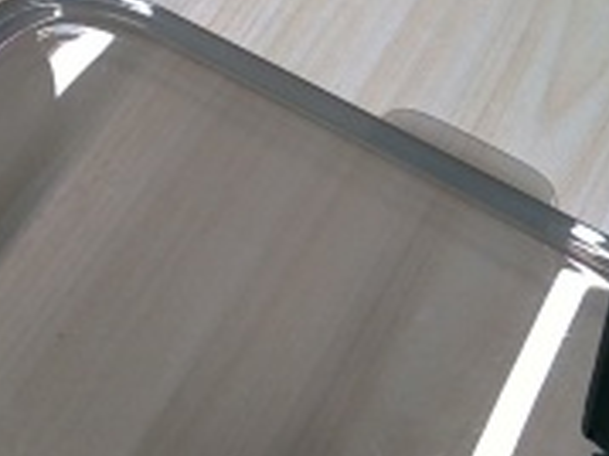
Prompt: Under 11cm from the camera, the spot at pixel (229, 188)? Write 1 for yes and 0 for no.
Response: 0

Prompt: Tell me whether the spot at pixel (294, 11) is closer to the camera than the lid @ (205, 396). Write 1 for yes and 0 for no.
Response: 0

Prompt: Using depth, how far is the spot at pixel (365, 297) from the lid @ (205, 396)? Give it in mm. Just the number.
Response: 42

